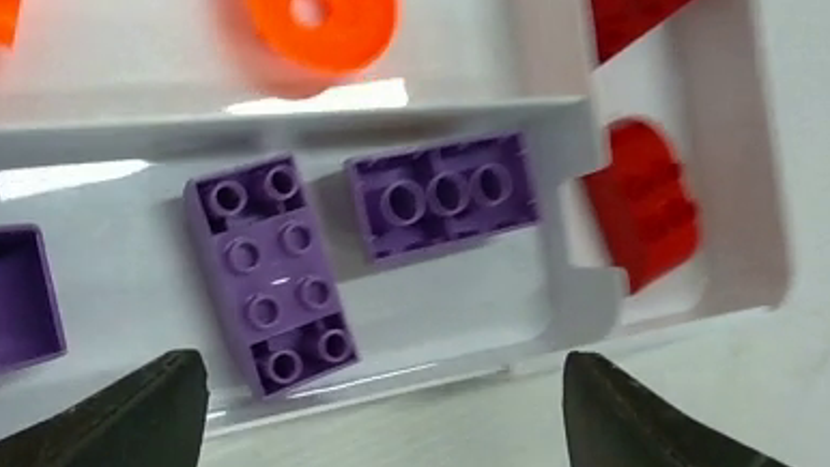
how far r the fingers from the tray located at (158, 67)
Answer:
around 13.7 centimeters
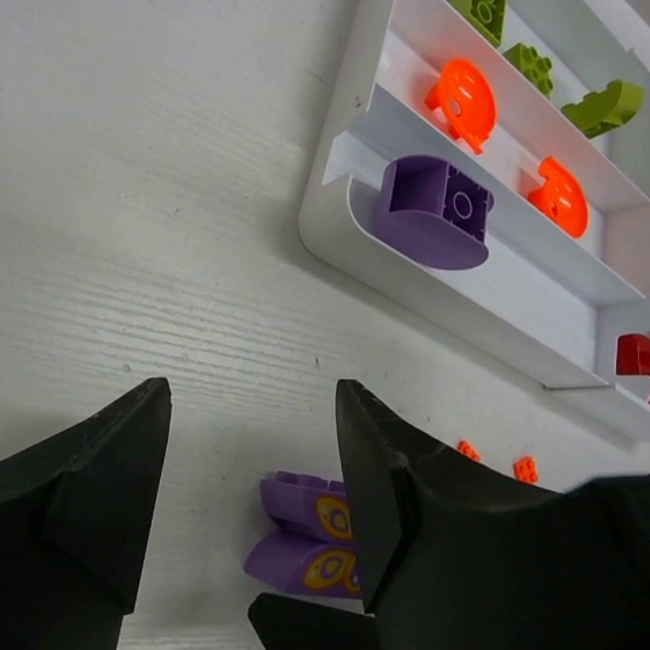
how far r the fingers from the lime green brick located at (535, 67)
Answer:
around 32.7 centimeters
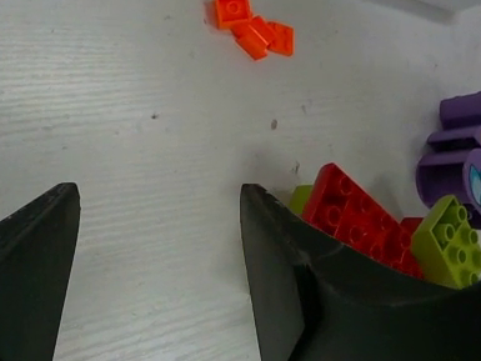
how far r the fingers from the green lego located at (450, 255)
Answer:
around 18.6 centimeters
